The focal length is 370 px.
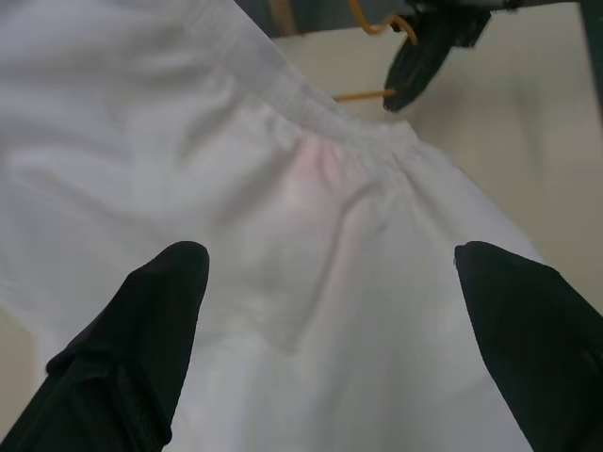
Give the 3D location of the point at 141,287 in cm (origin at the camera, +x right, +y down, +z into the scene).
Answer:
(-3.0, 1.1, 7.1)

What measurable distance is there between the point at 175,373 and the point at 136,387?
1.4 cm

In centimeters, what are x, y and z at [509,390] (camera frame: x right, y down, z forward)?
(4.4, 3.4, 7.8)

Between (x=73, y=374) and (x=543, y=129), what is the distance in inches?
16.87

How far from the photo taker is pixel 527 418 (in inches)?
2.84

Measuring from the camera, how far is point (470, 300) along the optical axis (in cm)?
9.4

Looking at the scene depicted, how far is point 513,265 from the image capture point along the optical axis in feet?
0.258

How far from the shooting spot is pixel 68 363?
0.059 m

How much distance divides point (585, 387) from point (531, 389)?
0.013 meters

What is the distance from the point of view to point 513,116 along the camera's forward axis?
0.385 m

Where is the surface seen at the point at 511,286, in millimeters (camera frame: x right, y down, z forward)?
(44, 12, 77)

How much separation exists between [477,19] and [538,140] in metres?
0.151

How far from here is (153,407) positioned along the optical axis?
0.065m

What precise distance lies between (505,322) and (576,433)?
0.075ft

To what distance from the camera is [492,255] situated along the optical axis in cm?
8.6

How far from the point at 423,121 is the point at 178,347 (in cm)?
37.4

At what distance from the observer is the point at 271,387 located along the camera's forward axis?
0.251 m

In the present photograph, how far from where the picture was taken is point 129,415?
0.061 m
